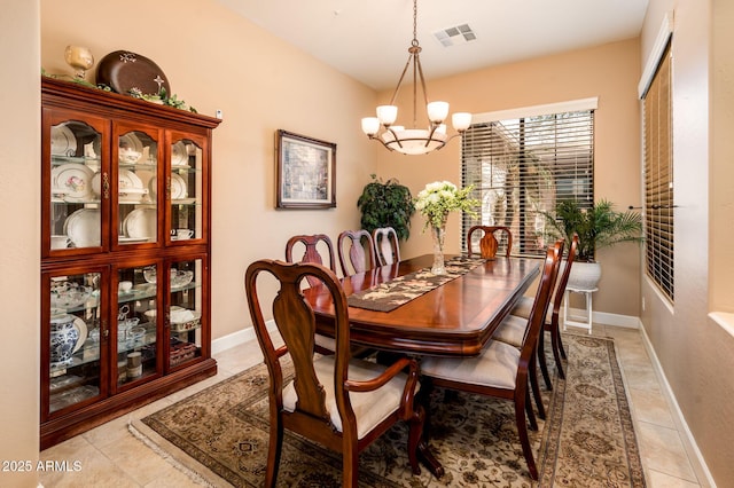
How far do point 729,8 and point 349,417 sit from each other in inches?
92.2

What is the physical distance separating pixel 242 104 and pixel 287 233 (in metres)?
1.34

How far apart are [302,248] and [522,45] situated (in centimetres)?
335

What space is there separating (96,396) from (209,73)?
2566mm

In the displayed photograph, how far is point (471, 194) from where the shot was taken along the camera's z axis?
4879 millimetres

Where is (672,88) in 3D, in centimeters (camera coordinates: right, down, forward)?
(200, -102, 244)

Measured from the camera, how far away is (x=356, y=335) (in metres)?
1.61

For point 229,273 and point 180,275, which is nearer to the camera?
point 180,275

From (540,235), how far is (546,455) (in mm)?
3062

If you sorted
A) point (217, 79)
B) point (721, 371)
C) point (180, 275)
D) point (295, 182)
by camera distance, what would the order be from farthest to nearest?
point (295, 182) → point (217, 79) → point (180, 275) → point (721, 371)

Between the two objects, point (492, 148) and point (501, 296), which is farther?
point (492, 148)

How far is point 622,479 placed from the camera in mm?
1700

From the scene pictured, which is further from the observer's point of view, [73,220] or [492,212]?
[492,212]

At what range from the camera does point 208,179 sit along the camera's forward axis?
2.77 meters

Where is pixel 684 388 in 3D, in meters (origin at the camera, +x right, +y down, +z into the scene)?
(1.76, 0.81, 2.07)

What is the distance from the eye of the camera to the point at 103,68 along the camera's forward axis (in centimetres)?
241

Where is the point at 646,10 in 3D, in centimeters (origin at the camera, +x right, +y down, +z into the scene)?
(251, -209, 335)

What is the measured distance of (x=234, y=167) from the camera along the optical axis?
3.42 meters

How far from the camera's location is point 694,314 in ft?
6.22

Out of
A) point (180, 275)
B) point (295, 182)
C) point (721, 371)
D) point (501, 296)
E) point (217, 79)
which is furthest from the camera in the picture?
point (295, 182)

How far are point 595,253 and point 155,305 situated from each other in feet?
14.1

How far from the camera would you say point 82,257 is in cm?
210

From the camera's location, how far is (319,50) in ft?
13.8
